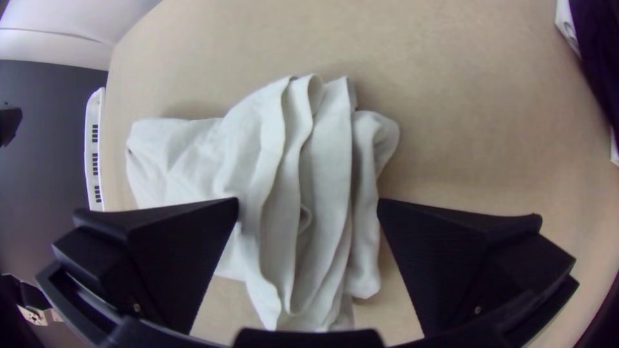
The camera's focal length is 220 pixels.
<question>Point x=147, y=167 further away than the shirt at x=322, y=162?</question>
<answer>yes</answer>
